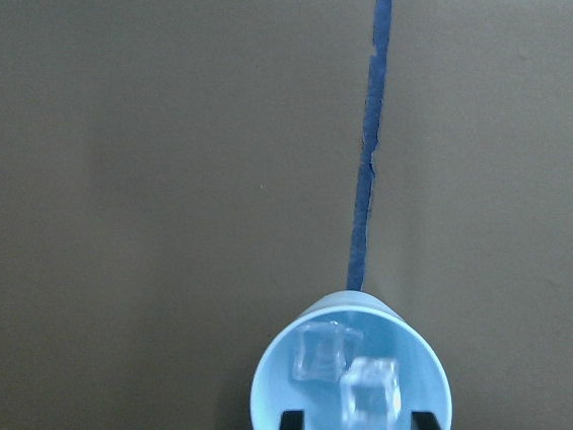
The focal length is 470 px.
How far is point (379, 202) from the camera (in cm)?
26.2
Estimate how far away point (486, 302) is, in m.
0.26
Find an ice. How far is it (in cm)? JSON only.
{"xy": [371, 402], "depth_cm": 23.7}
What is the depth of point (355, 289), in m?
0.26
